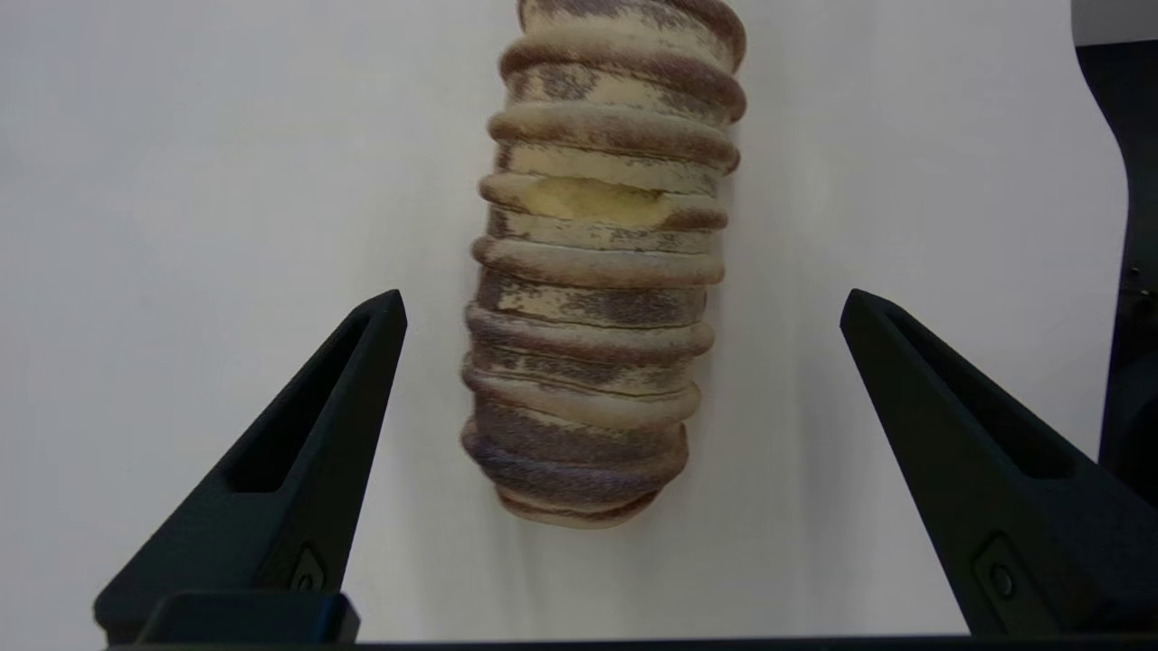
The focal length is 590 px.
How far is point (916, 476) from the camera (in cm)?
9.9
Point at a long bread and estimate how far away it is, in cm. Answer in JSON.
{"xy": [598, 270], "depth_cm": 13.6}
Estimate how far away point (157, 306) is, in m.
0.18
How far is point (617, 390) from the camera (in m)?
0.14
